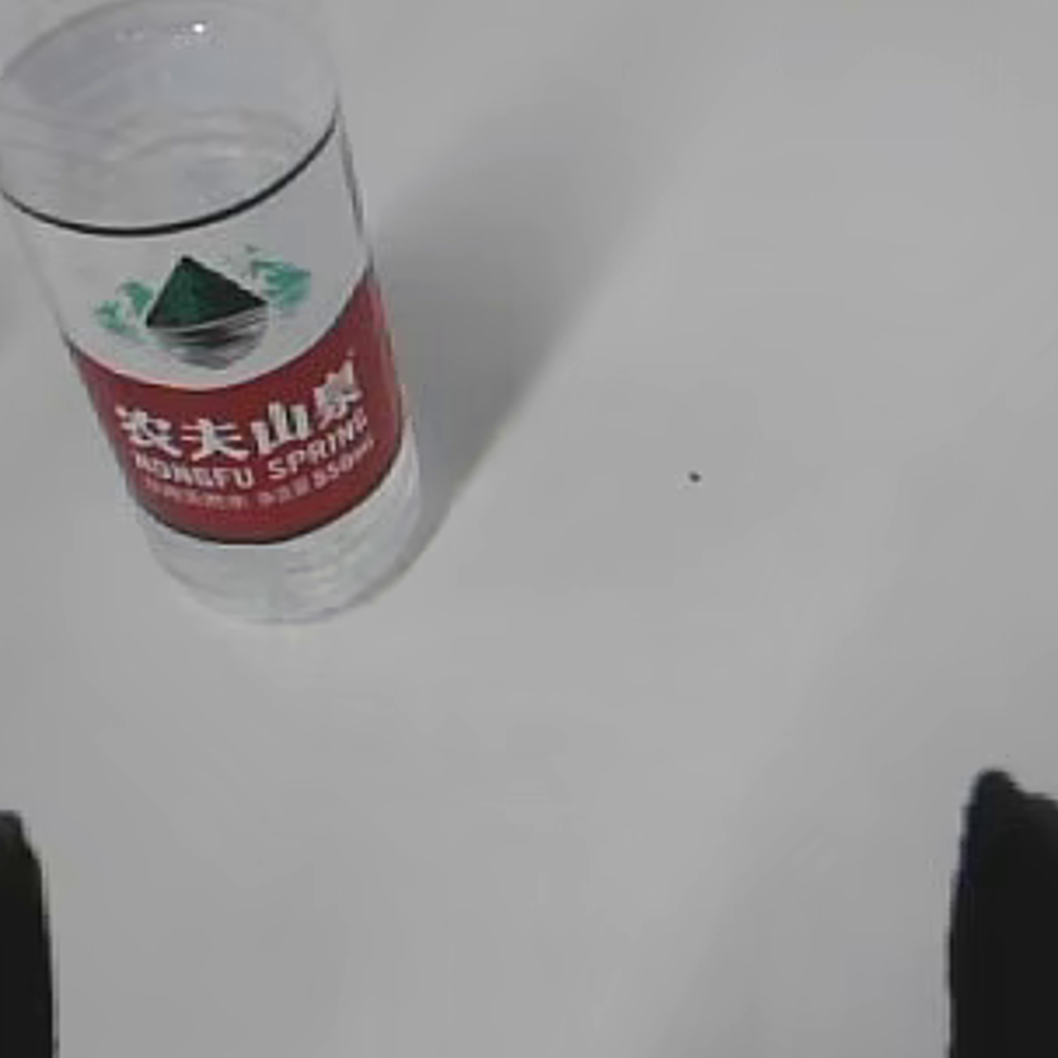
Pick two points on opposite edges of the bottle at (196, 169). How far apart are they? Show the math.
Physical size ~ 5.8 cm
Edge pixels: (14, 222), (339, 129)
Size in the image = sqrt((339 - 14)**2 + (222 - 129)**2) = 338 px
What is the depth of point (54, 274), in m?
0.306
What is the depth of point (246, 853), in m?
0.357
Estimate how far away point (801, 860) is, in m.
0.345
